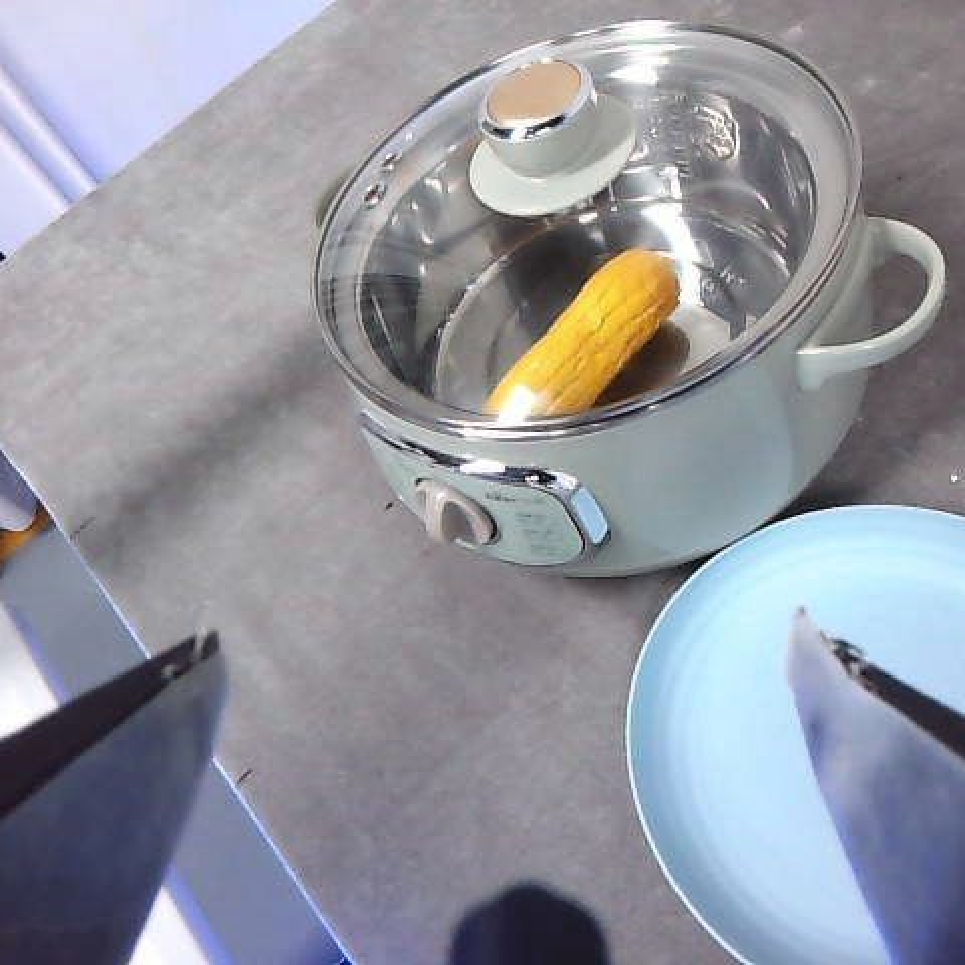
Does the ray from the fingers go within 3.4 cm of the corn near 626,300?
no
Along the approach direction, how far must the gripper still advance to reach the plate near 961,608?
22.1 cm
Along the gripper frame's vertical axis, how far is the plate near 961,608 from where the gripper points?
11.6 cm down
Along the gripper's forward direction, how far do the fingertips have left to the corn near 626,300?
30.2 cm
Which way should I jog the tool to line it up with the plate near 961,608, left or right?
right
